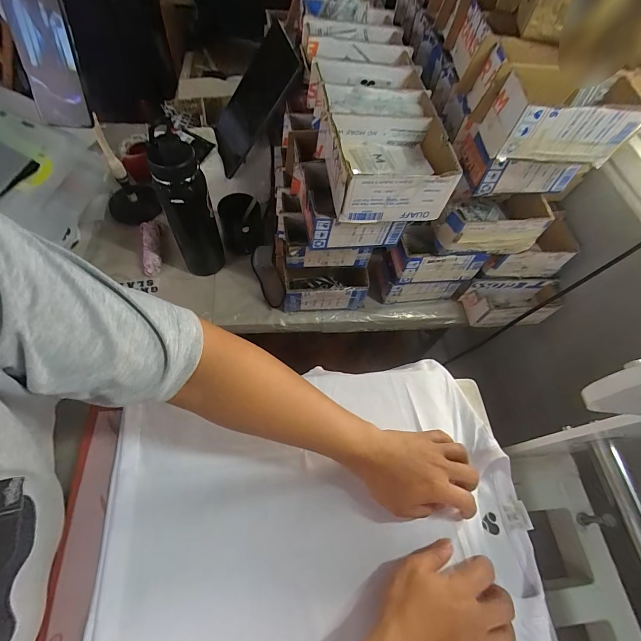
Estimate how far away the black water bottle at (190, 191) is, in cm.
59.6
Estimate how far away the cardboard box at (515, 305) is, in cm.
68.8
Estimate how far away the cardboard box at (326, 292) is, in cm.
67.6
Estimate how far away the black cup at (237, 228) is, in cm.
70.6
